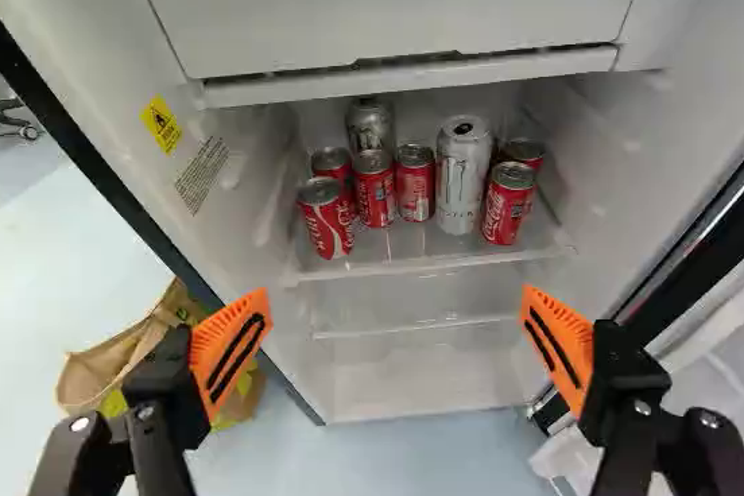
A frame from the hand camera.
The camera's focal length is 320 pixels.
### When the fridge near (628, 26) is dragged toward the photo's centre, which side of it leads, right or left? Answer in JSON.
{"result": "left"}

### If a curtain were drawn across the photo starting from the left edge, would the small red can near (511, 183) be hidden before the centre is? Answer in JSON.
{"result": "no"}

